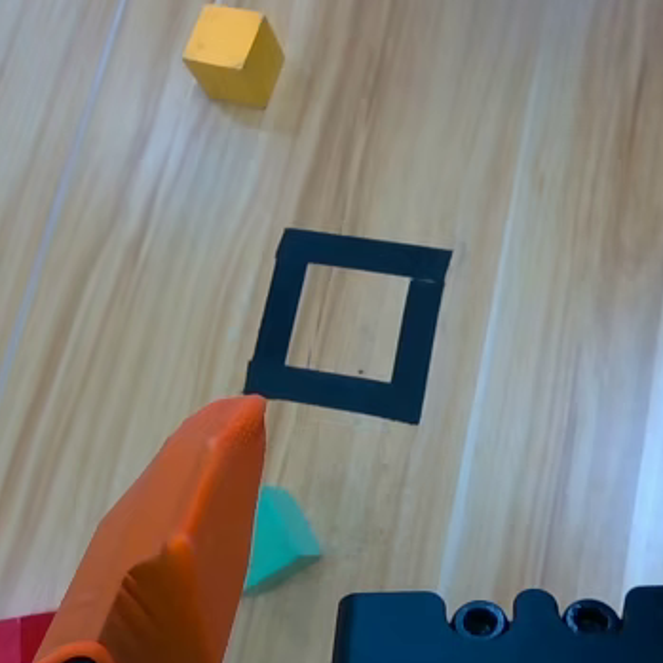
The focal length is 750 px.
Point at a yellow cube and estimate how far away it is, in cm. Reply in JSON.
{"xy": [236, 57], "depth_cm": 43.0}
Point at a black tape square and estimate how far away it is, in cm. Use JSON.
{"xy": [396, 399], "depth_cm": 41.1}
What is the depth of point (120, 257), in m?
0.46
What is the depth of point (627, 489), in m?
0.38
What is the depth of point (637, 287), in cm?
40.7
